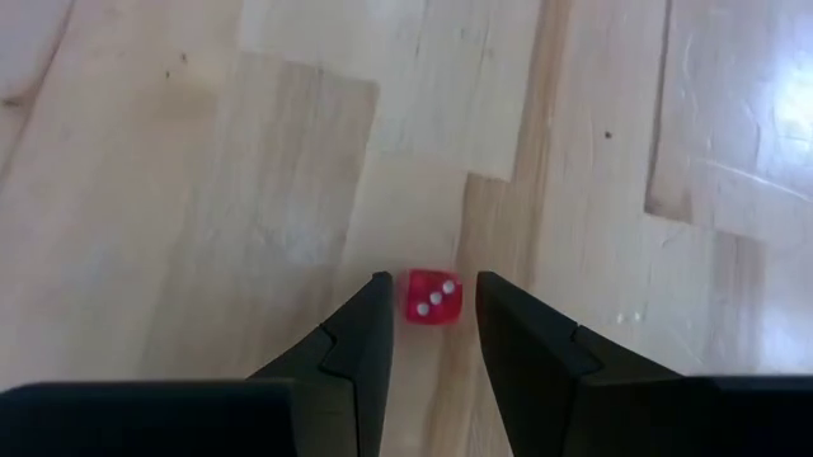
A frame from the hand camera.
Is the small red die's width bigger than 29 mm? Answer yes or no.
Answer: no
Checking: how far is the small red die from my camera right now (mm)? Number only.
Answer: 108
